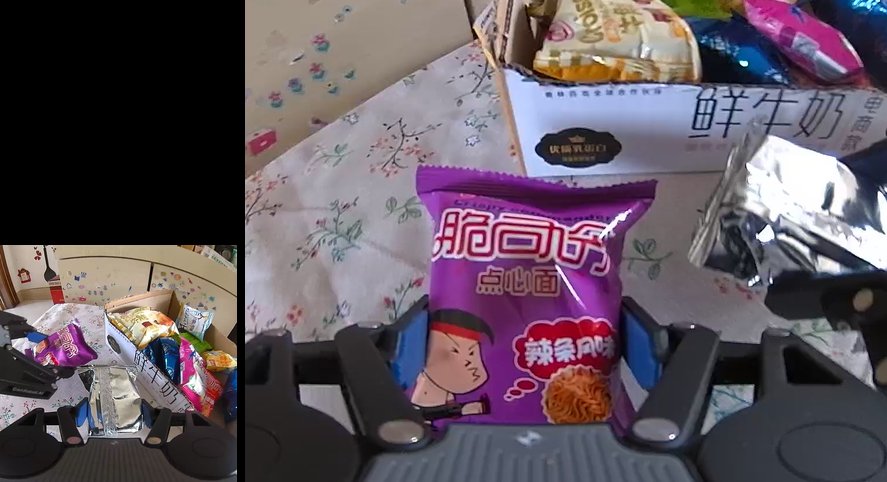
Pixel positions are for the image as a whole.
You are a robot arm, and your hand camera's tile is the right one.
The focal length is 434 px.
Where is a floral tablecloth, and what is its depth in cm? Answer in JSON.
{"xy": [313, 184], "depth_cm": 26.7}
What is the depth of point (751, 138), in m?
0.15
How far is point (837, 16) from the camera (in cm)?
21.4
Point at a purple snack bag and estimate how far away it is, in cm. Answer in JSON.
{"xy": [528, 294], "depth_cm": 13.0}
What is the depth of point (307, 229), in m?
0.24
